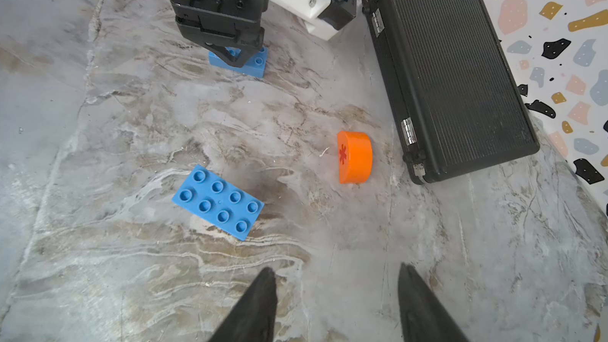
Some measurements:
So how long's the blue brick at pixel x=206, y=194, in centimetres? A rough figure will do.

6 cm

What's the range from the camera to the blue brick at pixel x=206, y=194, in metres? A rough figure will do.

0.21 m

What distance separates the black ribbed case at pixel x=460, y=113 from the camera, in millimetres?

353 mm

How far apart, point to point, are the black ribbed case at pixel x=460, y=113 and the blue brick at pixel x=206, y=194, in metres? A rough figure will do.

0.32 m

